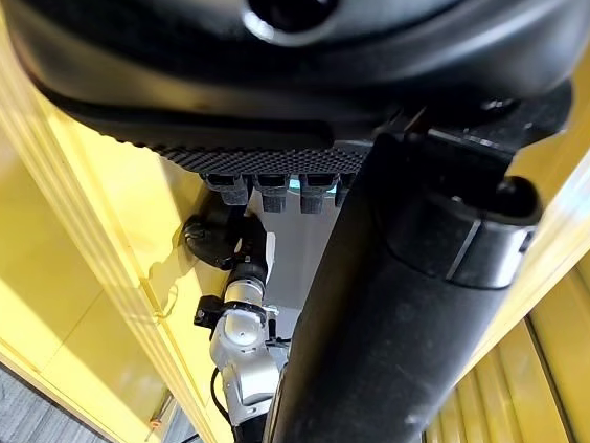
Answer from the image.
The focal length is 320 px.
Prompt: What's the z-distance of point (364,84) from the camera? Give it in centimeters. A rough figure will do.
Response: Approx. 5 cm

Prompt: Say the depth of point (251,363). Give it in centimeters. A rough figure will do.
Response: Approx. 36 cm

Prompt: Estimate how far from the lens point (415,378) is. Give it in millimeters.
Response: Approx. 74 mm

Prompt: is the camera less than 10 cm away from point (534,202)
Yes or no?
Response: Yes

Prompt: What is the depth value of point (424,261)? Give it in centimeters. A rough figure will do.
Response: Approx. 6 cm

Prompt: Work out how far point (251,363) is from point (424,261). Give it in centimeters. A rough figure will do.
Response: Approx. 35 cm

